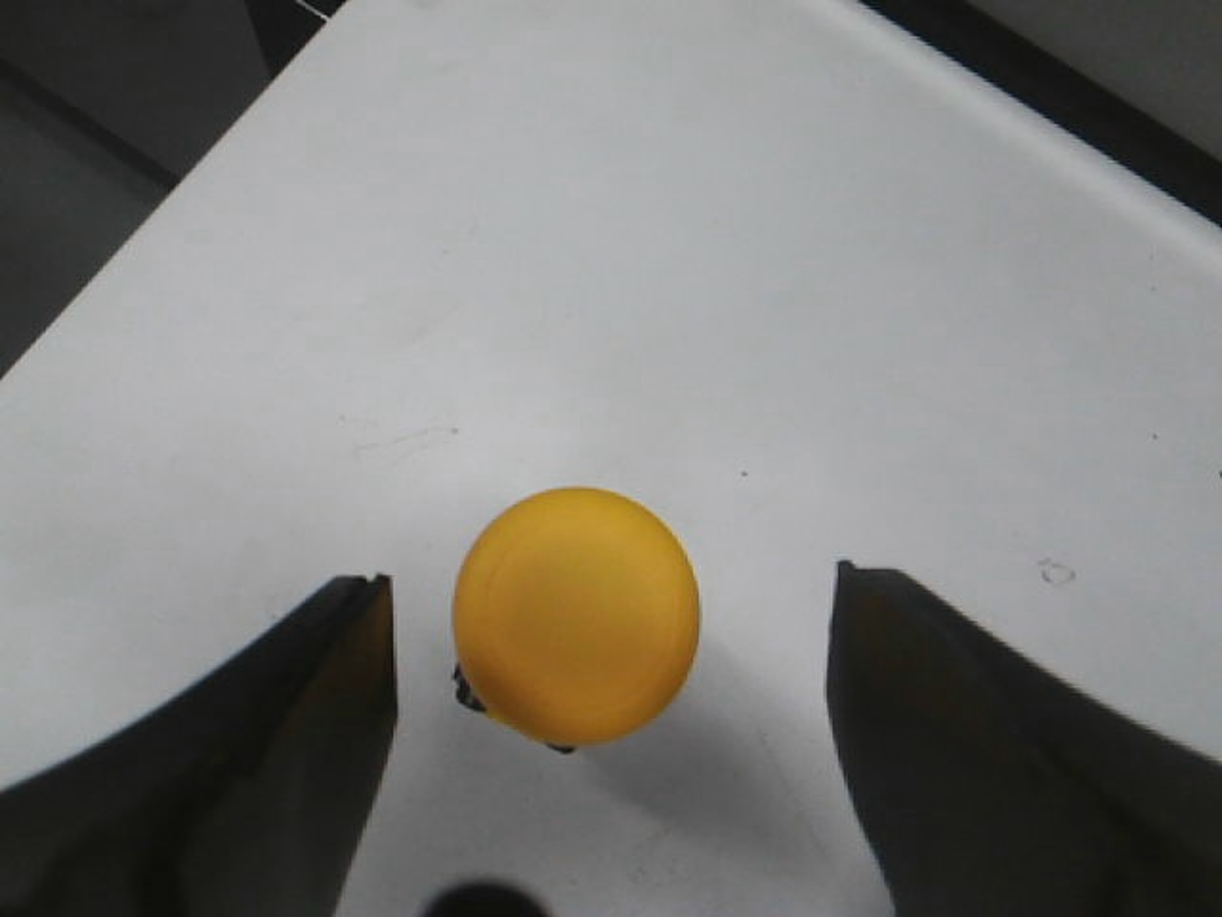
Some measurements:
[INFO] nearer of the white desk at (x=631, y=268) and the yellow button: the yellow button
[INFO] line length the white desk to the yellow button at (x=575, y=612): 12.1 cm
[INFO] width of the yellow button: 3.8 cm
